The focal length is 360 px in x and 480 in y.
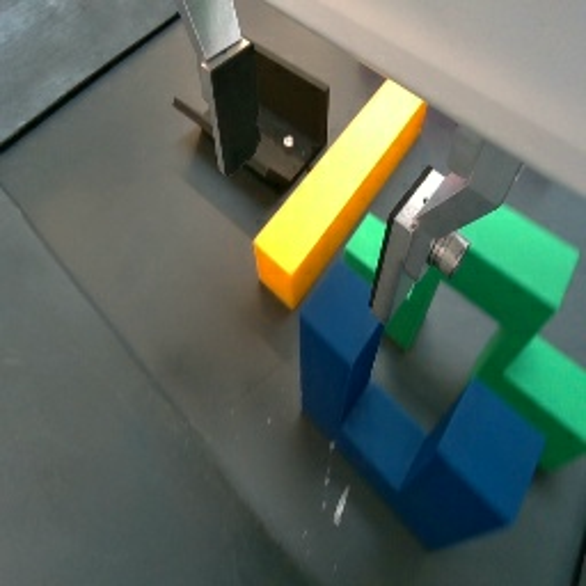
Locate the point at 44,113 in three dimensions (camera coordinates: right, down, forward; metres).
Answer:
(-0.272, -0.151, 0.397)

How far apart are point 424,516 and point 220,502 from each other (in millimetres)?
112

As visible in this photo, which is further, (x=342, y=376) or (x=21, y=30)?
(x=21, y=30)

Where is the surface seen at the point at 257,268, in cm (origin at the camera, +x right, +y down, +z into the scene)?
(-2.4, -1.5, 29.6)

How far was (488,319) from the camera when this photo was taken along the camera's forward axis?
267 millimetres

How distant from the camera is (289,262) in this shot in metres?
0.252

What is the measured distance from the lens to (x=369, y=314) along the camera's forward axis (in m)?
0.160

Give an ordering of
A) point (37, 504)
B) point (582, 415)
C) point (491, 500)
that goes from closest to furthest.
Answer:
1. point (491, 500)
2. point (37, 504)
3. point (582, 415)

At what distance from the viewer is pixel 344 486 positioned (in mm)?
226

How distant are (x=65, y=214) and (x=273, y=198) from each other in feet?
0.647

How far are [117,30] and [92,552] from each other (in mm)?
438

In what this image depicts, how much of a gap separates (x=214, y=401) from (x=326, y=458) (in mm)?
83

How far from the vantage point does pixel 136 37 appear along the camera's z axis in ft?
1.437

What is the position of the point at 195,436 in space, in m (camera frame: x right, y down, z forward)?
(-0.062, 0.073, 0.243)

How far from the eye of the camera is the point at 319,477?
22.8 cm

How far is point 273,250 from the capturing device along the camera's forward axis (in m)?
0.256

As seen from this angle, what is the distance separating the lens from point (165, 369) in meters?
0.264

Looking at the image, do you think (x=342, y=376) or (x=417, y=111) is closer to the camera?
(x=342, y=376)

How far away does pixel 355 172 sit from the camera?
284 millimetres

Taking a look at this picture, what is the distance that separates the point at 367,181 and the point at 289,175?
0.075m

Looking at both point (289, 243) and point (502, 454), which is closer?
point (502, 454)

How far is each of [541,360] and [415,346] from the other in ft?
0.254

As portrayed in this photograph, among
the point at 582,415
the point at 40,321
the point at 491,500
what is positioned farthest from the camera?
the point at 40,321
